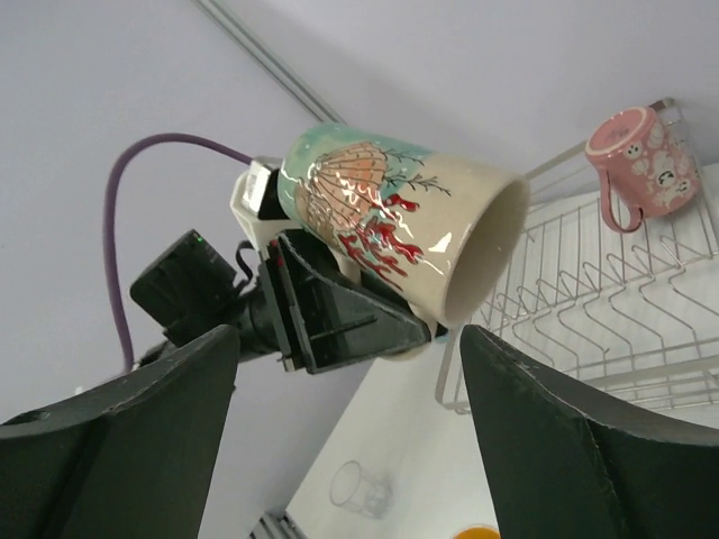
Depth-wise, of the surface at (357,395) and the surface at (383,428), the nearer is the surface at (383,428).
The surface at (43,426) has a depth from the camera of 6.7 centimetres.
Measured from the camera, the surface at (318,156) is 26.2 centimetres away.
